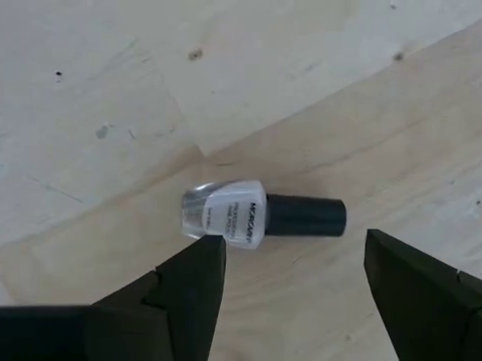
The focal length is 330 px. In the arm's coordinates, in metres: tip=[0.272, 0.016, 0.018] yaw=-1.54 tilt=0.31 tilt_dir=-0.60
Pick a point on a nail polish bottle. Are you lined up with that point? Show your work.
Nail polish bottle: pixel (226, 213)
Spot straight below the gripper: (283, 230)
Error right in the image: about -0.022 m
Error up in the image: about 0.007 m
Image right, in the arm's axes = (cos(yaw), sin(yaw)) = (cos(-1.54), sin(-1.54)) = (0.031, -1.000)
Image up, in the arm's axes = (-sin(yaw), cos(yaw)) = (1.000, 0.031)
Move = error right * image right + error up * image up = -0.022 * (0.031, -1.000) + 0.007 * (1.000, 0.031) = (0.006, 0.022) m
New position = tip + move = (0.272, 0.016) + (0.006, 0.022) = (0.278, 0.038) m
Length of the move = sqrt(0.006^2 + 0.022^2) = 0.023 m
Lined up (within 0.02 m)? 0.023 >= 0.02, so no
